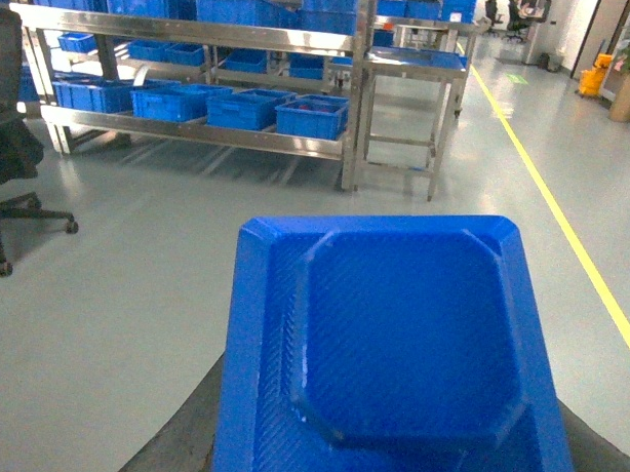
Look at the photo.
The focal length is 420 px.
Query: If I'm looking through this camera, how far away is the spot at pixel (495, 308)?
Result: 62 millimeters.
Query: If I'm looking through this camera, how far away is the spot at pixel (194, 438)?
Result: 65 millimeters.
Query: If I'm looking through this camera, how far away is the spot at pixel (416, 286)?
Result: 63 millimeters.
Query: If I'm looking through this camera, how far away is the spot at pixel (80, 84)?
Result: 2591 millimeters.
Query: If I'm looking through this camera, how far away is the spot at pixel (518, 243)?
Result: 69 millimeters.
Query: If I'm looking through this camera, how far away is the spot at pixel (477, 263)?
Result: 64 millimeters.
